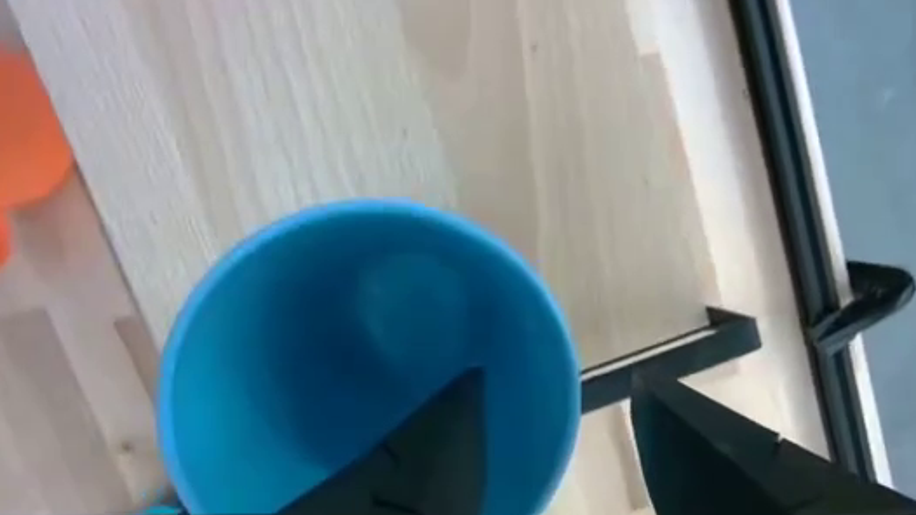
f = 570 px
- So is the blue cup located at (357,361) left of the fingers, or right of them?
- Left
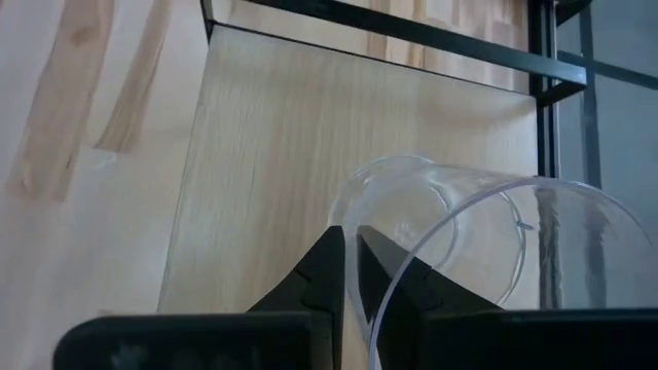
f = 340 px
- So is the shelf board located at (279,144) left of the fingers, or right of them?
- Left
